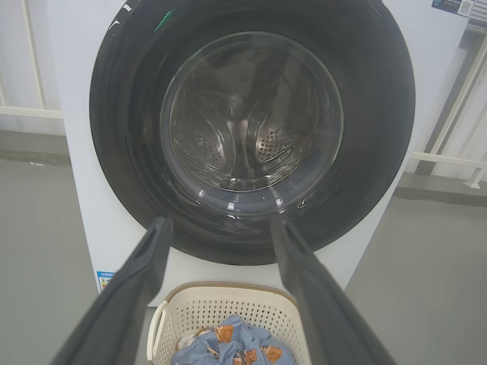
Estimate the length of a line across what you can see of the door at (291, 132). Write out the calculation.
Actual span ≈ 46.4 cm
Edges: (91, 132), (411, 132)
Apparent span = 411 − 91 = 320 px
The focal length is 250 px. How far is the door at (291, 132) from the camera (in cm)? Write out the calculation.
Depth = focal length × actual span ÷ apparent span = 250 × 46.4 ÷ 320 = 36.2 cm
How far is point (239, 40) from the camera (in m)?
0.348
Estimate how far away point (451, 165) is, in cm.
128.6
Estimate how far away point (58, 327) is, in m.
0.543
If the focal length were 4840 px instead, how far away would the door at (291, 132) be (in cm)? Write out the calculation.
Depth = focal length × actual span ÷ apparent span = 4840 × 46.4 ÷ 320 = 701.8 cm
